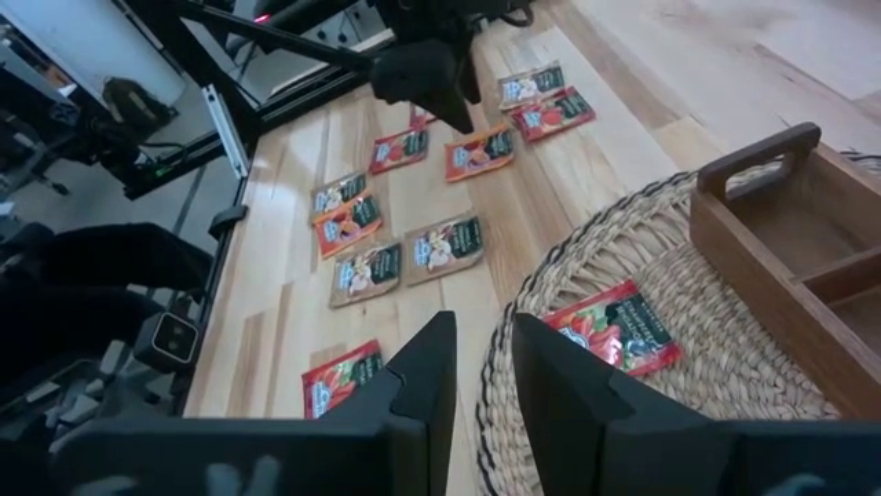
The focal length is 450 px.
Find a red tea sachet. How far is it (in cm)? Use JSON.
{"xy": [610, 323], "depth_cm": 30.1}
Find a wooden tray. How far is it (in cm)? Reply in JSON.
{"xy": [788, 228], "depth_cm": 28.7}
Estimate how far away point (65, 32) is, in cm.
330.3
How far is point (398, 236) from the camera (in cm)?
45.4
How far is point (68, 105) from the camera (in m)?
0.65
